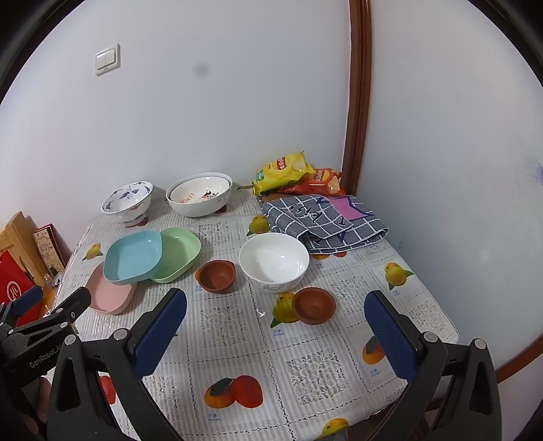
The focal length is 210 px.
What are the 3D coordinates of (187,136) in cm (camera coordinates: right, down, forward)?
(-27.5, -29.4, 56.0)

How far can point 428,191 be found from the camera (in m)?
0.445

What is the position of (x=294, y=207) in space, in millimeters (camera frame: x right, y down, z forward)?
(46, -61, 524)

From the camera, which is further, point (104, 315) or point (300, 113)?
point (300, 113)

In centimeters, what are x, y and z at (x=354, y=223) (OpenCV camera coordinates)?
(19.5, -2.0, 49.1)

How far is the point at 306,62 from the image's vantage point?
0.505 m

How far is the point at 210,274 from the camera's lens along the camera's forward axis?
1.264 feet

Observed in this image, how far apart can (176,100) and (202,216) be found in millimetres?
369

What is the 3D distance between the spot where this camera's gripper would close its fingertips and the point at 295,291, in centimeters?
26.1

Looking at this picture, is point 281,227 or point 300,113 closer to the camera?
point 281,227

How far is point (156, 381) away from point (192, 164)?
0.606 m

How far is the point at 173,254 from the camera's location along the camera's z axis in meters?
0.438

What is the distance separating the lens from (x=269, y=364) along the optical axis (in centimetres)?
26.7

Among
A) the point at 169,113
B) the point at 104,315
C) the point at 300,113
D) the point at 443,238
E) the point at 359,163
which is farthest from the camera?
the point at 359,163

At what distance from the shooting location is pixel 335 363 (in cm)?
26.5

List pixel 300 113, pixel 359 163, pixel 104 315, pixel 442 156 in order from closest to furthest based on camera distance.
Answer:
pixel 104 315
pixel 442 156
pixel 300 113
pixel 359 163

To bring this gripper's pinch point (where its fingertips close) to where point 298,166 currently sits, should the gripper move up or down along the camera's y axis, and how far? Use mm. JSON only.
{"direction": "up", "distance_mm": 223}

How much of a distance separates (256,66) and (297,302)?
0.639 m

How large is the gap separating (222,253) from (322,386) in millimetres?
332

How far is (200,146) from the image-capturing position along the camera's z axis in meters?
0.593

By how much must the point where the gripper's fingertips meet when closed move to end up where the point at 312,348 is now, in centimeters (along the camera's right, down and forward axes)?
(5.6, 14.6, 15.9)

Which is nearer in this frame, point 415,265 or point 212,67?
point 212,67

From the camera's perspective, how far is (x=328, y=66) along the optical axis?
52.4 cm

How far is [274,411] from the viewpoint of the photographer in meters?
0.207

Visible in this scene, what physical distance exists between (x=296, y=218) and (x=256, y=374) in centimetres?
34.7

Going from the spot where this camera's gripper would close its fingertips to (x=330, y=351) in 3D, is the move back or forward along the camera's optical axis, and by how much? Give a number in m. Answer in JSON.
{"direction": "forward", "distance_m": 0.152}

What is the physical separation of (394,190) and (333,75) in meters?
0.439
